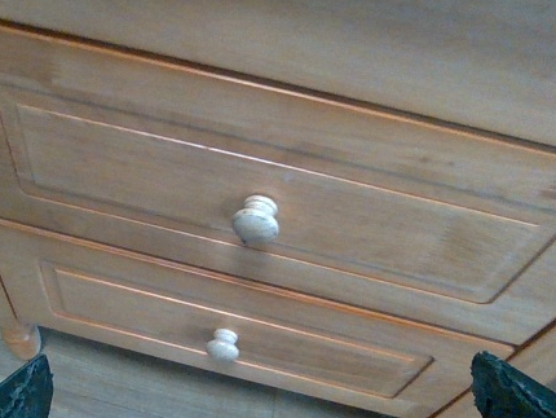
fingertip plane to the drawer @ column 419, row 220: 159 millimetres.
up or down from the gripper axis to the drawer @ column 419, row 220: Down.
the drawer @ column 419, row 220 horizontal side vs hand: Right.
